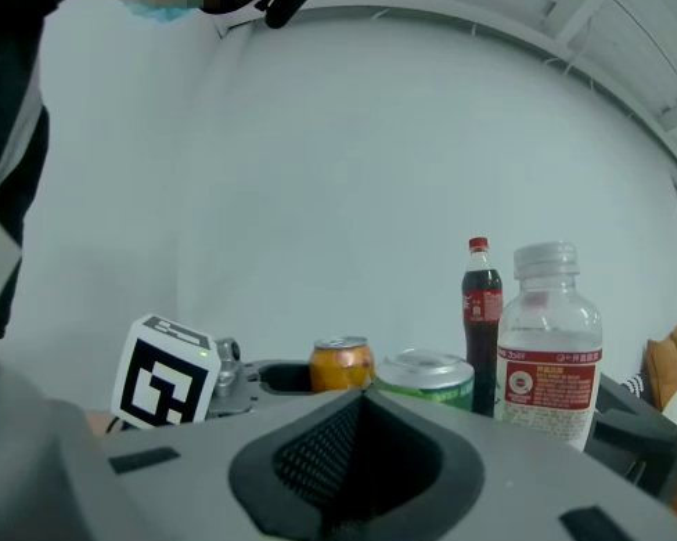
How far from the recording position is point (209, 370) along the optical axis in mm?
107

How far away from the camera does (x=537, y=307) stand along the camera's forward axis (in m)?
0.080

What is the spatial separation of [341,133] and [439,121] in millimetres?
369

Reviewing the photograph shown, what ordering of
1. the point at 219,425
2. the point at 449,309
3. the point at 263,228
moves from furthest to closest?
the point at 263,228 > the point at 449,309 > the point at 219,425

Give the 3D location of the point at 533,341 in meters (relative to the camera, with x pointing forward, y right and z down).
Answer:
(0.074, 0.098, 0.035)

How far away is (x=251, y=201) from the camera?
655 millimetres

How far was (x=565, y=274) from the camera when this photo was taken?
0.074 metres

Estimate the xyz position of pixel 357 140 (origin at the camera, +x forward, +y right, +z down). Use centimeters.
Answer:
(65.2, 5.4, -44.2)

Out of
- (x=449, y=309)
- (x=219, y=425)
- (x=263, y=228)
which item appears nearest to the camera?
(x=219, y=425)

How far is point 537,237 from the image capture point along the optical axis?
0.543m

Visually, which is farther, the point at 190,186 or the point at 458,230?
the point at 190,186

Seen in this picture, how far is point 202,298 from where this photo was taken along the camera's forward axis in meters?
0.633

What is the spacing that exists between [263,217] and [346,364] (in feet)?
1.924

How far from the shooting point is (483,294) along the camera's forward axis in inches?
9.46

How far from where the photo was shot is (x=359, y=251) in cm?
60.2

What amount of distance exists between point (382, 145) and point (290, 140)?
317mm

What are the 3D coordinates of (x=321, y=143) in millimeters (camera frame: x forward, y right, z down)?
(662, -65, -431)

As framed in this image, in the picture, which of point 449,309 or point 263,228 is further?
point 263,228

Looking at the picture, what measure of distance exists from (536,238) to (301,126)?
93.1cm

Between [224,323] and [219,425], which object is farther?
[224,323]

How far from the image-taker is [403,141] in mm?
636

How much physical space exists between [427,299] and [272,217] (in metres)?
0.530

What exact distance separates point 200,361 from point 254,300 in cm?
53.8
